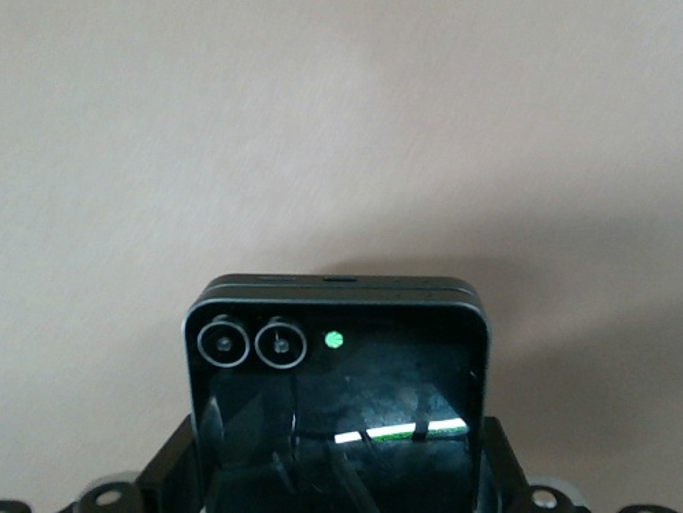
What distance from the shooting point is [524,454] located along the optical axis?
0.642ft

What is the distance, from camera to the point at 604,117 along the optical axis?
180 millimetres

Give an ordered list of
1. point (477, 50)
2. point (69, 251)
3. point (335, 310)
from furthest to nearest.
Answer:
point (69, 251) → point (477, 50) → point (335, 310)

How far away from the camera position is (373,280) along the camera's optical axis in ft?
0.44

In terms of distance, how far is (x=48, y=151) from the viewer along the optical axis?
0.653 feet

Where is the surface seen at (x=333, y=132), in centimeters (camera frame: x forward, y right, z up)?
(18.9, -0.3, 4.5)

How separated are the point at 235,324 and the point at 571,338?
0.13 m

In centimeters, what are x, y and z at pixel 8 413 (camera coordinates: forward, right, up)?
(21.1, -12.6, -5.9)

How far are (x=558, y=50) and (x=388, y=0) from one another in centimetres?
6.2

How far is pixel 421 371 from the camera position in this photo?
0.417 ft

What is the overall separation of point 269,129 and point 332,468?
0.380ft

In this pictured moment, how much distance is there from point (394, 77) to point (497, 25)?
0.04 meters

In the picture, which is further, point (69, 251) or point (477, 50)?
point (69, 251)

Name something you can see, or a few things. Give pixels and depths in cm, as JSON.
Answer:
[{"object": "small black folded phone", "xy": [339, 408], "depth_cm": 13.1}]

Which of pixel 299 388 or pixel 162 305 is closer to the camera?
pixel 299 388

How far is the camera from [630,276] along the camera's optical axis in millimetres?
185

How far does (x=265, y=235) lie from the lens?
0.20 meters

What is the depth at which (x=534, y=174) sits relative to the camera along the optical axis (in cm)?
18.5
